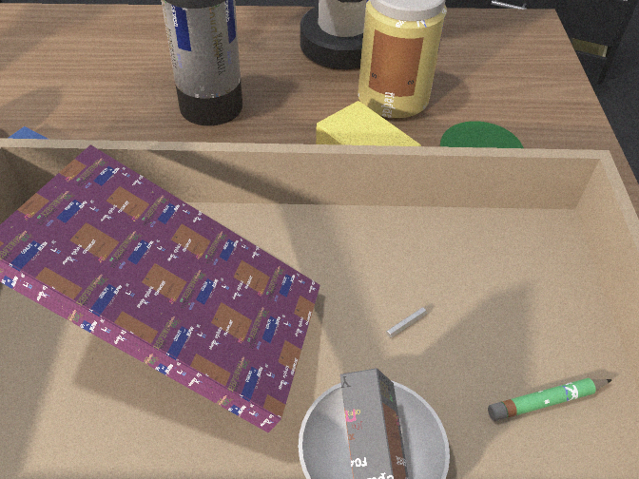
Distance from the spot at [487, 219] to the book seen at [158, 283]? [cm]
35.3 centimeters.
What distance separates the marker seen at [545, 398] from the camera? [cm]
52.9 centimeters.
What's the depth of the spot at [487, 219] in this frame? [cm]
67.3 centimeters.
depth of the spot at [209, 388]
[cm]
45.4 centimeters.
What depth would a depth sensor at the camera report for the spot at [265, 312]? [cm]
52.7 centimeters.
How far apart are the spot at [265, 312] and the marker seen at [545, 398] in real space, point to point? [cm]
23.7 centimeters.
